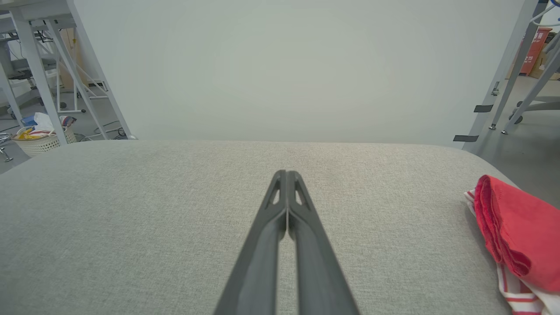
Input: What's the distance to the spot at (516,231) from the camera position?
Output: 22.6cm
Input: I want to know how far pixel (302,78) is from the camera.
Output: 61.2cm
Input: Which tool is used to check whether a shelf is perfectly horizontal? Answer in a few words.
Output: A spirit level
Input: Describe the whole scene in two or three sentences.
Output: A grey gripper points out over a mostly bare, light speckled tabletop with a plain white panel behind it. Folded red and white fabric lies at the right edge. Metal frames and some clutter can be seen in the background on both sides.
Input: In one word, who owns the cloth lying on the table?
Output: Unknown
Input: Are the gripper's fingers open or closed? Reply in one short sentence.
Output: The gripper's fingers are closed, with their tips together.
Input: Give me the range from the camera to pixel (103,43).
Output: 65.6cm
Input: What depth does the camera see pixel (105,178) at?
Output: 39.1cm
